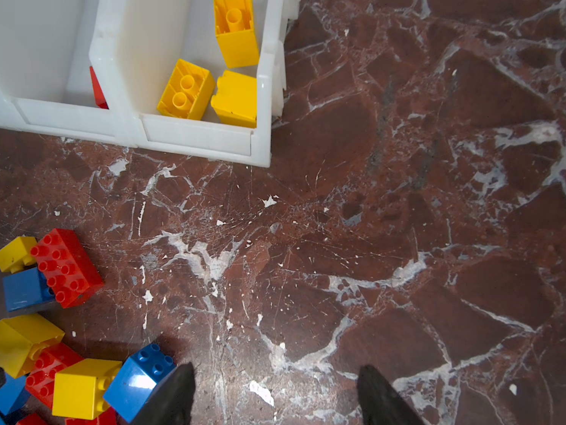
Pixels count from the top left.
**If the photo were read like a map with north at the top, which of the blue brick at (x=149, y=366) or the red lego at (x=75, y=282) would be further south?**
The blue brick.

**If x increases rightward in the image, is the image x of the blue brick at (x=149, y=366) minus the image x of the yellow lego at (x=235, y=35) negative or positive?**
Negative.

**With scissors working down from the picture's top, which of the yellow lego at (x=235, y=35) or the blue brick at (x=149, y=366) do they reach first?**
The yellow lego.

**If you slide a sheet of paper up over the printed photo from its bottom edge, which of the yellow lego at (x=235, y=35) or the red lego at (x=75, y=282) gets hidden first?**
The red lego.

